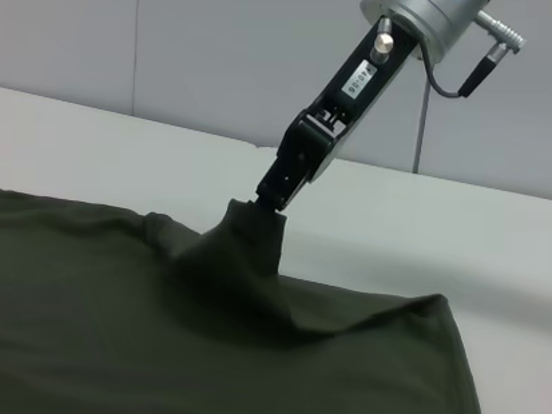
Q: Depth comparison between point column 64, row 379 and point column 485, row 295: which is farther?
A: point column 485, row 295
Q: Is the camera more than 50 centimeters away from point column 333, row 4? Yes or no?
A: yes
Q: What's the distance between point column 293, row 275 and point column 64, row 379? Report lengths in cm.
A: 21.2 centimeters
Q: How far does point column 70, row 14 lie from the point of view of this shot? Report lengths in cm.
A: 103.4 centimeters
Q: 60 centimeters: is point column 385, row 143 farther than that from the camera? Yes or no?
A: yes
Q: depth of point column 280, row 87
Report lengths in cm.
A: 93.5 centimeters
Q: I want to know how far point column 293, row 275 is from the camera. Report lengths in cm.
A: 58.6 centimeters
